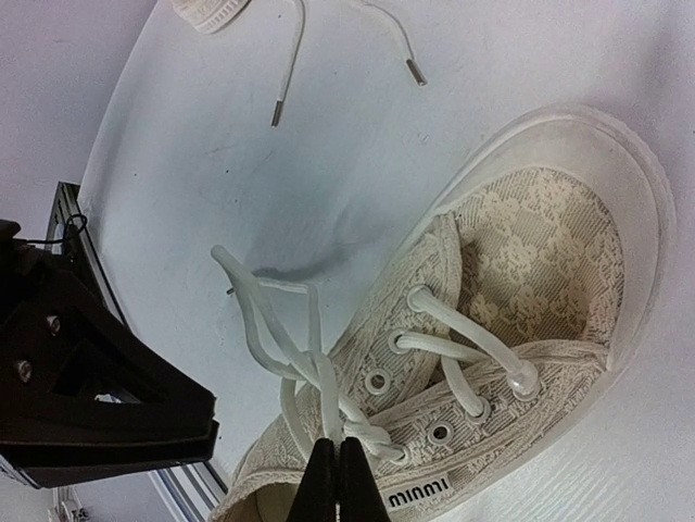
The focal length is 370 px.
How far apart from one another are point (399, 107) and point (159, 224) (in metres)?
0.246

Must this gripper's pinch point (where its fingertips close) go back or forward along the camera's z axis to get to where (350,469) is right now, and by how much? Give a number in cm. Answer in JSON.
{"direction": "back", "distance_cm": 1.7}

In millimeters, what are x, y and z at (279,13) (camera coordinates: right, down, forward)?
(-47, -195, 248)

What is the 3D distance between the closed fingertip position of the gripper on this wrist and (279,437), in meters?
0.051

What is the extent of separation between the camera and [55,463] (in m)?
0.089

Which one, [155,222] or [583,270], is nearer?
[583,270]

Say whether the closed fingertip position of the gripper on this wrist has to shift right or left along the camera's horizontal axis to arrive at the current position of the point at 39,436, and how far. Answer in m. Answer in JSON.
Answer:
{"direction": "left", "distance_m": 0.092}

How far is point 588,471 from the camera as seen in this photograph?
0.394 ft

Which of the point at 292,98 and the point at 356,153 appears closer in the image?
the point at 356,153

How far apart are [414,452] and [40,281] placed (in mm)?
146

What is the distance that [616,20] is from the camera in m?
0.119

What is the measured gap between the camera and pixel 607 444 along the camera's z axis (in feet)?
0.385

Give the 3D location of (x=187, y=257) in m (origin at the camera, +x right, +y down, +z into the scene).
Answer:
(-0.124, -0.004, 0.287)

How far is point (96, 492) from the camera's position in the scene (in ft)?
1.406

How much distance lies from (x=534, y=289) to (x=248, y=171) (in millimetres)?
201

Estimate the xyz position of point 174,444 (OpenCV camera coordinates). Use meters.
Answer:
(-0.054, 0.060, 0.105)

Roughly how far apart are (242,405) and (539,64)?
26.8cm

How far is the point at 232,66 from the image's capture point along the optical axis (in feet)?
0.904

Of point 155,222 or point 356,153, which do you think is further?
point 155,222

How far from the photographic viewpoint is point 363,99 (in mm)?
199

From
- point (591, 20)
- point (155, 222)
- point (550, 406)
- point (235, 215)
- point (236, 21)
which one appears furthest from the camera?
point (155, 222)

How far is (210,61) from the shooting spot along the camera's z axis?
0.298 meters

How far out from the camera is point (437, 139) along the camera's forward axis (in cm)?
17.3

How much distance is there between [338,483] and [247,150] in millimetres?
229

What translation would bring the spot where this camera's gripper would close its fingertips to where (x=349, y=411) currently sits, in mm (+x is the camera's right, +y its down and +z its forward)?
(1, -3, 21)

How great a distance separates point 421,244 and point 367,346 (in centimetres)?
3.9

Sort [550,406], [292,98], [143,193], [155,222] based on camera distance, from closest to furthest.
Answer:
[550,406]
[292,98]
[155,222]
[143,193]
